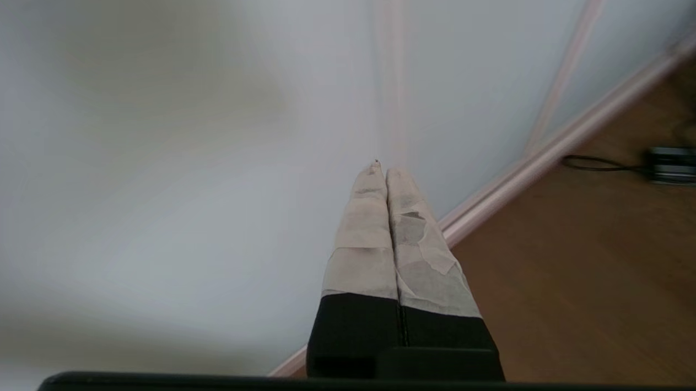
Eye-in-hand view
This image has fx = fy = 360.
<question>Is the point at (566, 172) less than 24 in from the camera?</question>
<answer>no</answer>
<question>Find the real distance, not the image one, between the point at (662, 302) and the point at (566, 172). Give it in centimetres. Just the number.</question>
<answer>46.7</answer>
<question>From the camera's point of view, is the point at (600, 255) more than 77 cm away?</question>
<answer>yes</answer>
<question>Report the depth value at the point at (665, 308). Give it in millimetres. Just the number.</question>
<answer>907</answer>
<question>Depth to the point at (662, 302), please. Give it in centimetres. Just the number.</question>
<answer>91.4</answer>
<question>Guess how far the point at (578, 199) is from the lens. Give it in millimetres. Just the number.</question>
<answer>1126</answer>
